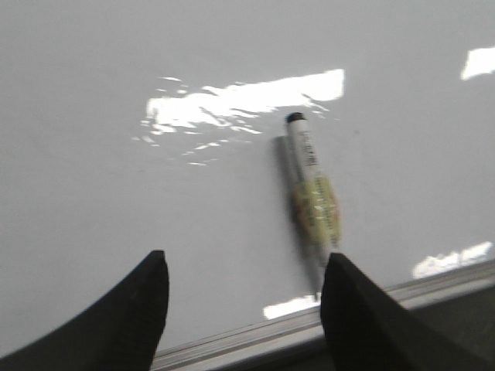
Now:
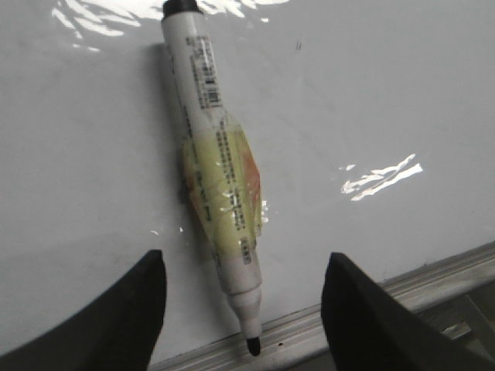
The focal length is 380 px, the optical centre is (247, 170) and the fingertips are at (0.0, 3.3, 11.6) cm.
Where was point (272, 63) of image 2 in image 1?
[342, 143]
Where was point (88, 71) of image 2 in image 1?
[245, 152]
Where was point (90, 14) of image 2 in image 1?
[247, 124]
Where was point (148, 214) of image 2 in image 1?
[273, 228]
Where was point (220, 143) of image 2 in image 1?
[318, 183]
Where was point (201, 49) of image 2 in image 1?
[307, 136]
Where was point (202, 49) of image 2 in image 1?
[307, 136]
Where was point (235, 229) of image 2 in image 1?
[327, 229]
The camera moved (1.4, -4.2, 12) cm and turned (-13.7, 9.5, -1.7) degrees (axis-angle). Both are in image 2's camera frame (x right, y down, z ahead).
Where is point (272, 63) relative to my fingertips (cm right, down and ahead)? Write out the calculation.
Match in image 1: (342, 143)
Lens distortion: small
With the camera's turn undone = (342, 143) rotated by (13.7, -9.5, 1.7) degrees = (282, 52)
Parallax in y = 52 - 63 = -11 px
Pixels from centre = 52 - 170 = -118 px
Depth = (focal length * move down - pixels from centre * move ahead) / parallax = (380 * (-4.2) - (-118) * 12) / (-11) = (-1596 - (-1416)) / (-11) = -180 / (-11) = 16.4 cm
Right of the camera = (x - centre x) * depth / focal length = (272 - 247) * 16.4 / 380 = 1.1 cm
Down from the camera = (y - centre y) * depth / focal length = (63 - 170) * 16.4 / 380 = -4.6 cm
Offset = (right, down, depth) - fingertips = (1.1, -4.6, 16.4) - (0.0, 3.3, 11.6) = (1.1, -7.9, 4.8) cm
Is that point where the fingertips would close? no
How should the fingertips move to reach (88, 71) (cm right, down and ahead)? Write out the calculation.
Match in image 1: (245, 152)
Lens distortion: small
With the camera's turn undone = (245, 152) rotated by (13.7, -9.5, 1.7) degrees = (182, 56)
Parallax in x = 182 - 88 = 94 px
Pixels from centre = 182 - 247 = -65 px
Depth = (focal length * move right - pixels from centre * move ahead) / parallax = (380 * 1.4 - (-65) * 12) / 94 = (532 - (-780)) / 94 = 1312 / 94 = 14.0 cm
Right of the camera = (x - centre x) * depth / focal length = (88 - 247) * 14.0 / 380 = -5.9 cm
Down from the camera = (y - centre y) * depth / focal length = (71 - 170) * 14.0 / 380 = -3.6 cm
Offset = (right, down, depth) - fingertips = (-5.9, -3.6, 14.0) - (0.0, 3.3, 11.6) = (-5.9, -6.9, 2.4) cm
Is that point where the fingertips would close? no
